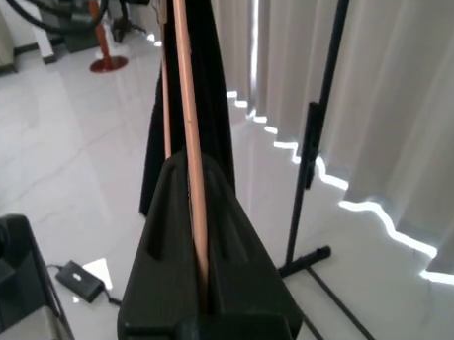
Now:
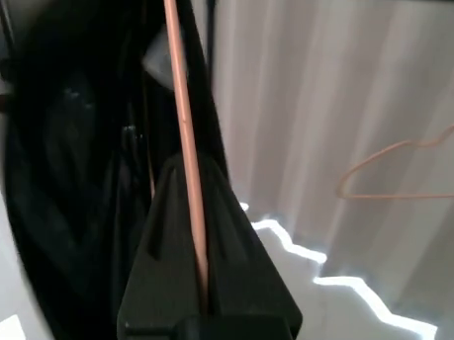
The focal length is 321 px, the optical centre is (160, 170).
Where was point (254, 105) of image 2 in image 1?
[378, 73]
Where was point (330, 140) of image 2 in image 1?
out of view
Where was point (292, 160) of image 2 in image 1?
[415, 137]
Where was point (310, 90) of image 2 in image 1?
out of view
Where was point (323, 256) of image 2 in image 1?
[438, 248]
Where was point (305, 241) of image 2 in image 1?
[416, 229]
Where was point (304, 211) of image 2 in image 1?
[421, 195]
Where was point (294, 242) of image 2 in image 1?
[402, 228]
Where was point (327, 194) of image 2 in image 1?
out of view
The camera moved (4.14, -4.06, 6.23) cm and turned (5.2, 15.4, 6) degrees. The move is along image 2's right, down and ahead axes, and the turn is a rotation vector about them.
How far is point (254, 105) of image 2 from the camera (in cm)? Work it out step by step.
Same point in image 1: (378, 73)
Lens distortion: small
With the camera's turn undone = (378, 73) rotated by (-5.2, -15.4, -6) degrees = (258, 99)
Disparity in y = 99 - 105 = -6 px, too small to triangulate
Depth by eye ~ 126.5 cm
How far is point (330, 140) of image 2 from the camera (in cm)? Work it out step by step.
Same point in image 1: out of view, so can't triangulate
Depth by eye ~ 106.9 cm
